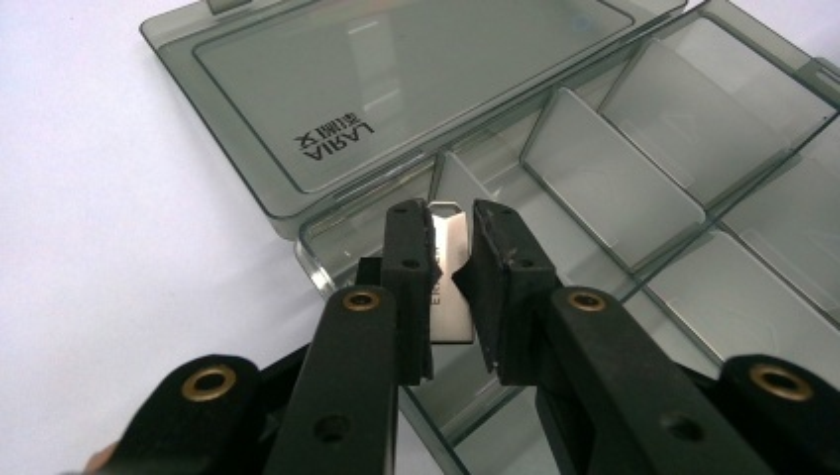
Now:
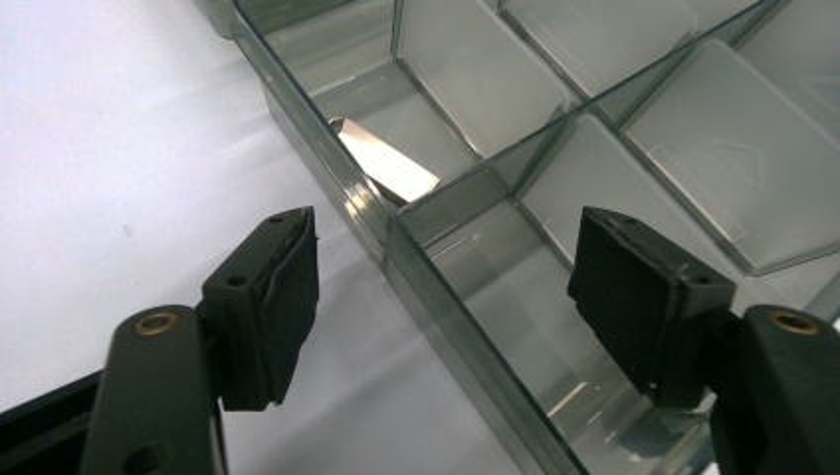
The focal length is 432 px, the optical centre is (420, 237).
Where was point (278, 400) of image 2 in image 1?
on the gripper
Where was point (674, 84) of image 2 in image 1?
[686, 255]
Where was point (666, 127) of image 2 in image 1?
[681, 286]
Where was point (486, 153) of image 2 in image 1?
hidden
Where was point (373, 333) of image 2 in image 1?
out of view
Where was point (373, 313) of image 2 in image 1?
out of view
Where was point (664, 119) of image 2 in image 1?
[679, 279]
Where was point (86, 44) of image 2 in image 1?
[159, 230]
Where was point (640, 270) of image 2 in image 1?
on the gripper
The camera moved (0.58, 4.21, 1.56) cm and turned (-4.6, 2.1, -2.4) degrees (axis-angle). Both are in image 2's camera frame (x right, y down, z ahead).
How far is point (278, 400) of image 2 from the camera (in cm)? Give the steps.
Same point in image 1: it moves with the camera, so can't triangulate
Depth by eye ~ 6.7 cm
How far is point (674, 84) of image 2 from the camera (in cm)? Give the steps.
Same point in image 1: (686, 255)
Lens distortion: small
Without the rotation = (686, 255) rotated by (4.6, -2.1, 2.4) degrees = (664, 231)
Parallax in y = 231 - 84 = 147 px
Pixels from centre = 231 - 237 = -6 px
Depth = (focal length * move down - pixels from centre * move ahead) / parallax = (432 * 4.21 - (-6) * 1.56) / 147 = (1818.72 - (-9.36)) / 147 = 1828.08 / 147 = 12.4 cm
